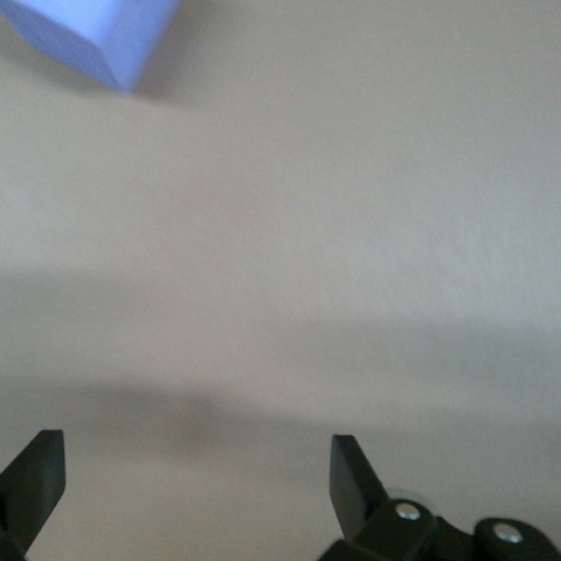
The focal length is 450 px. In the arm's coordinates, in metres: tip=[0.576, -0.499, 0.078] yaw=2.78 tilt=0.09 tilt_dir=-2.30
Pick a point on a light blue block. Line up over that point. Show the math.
Light blue block: at (104, 37)
Spot straight below the gripper: (203, 398)
Gap right in the image: about -0.036 m
Gap up in the image: about 0.167 m
Image right, in the arm's axes = (cos(yaw), sin(yaw)) = (cos(2.78), sin(2.78)) = (-0.935, 0.354)
Image up, in the arm's axes = (-sin(yaw), cos(yaw)) = (-0.354, -0.935)
Move = gap right * image right + gap up * image up = -0.036 * (-0.935, 0.354) + 0.167 * (-0.354, -0.935) = (-0.025, -0.169) m
Goal = tip + move = (0.576, -0.499) + (-0.025, -0.169) = (0.551, -0.668) m
Distance to move = sqrt((-0.025)^2 + (-0.169)^2) = 0.171 m
Lined up before the move (within 0.02 m)? 0.171 >= 0.02, so no
